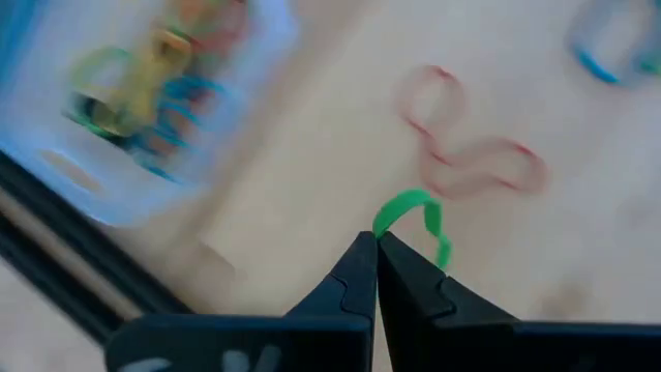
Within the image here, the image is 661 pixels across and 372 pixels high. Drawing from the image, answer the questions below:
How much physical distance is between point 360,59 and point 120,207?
20.4 centimetres

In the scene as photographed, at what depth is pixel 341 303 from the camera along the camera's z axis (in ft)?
0.203

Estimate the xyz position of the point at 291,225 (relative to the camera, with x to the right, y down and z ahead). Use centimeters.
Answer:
(-3.2, 3.2, 27.4)

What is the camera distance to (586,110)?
230 millimetres

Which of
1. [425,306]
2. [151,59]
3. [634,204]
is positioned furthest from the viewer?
[151,59]

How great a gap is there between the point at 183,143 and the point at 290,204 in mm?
101

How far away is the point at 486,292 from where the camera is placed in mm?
252

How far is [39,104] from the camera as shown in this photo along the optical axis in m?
0.304

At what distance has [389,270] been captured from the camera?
0.082 m

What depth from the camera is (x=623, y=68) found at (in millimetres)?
224

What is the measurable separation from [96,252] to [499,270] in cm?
33.6

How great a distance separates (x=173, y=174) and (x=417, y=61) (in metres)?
0.217

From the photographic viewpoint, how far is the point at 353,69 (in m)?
0.255

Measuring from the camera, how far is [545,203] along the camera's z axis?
24.0 centimetres

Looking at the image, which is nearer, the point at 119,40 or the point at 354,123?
the point at 354,123

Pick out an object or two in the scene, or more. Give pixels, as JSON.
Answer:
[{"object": "green rubber band", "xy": [415, 210]}]

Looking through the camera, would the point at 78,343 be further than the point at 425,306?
Yes

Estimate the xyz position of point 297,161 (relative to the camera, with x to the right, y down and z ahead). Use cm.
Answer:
(-2.6, -2.0, 26.9)
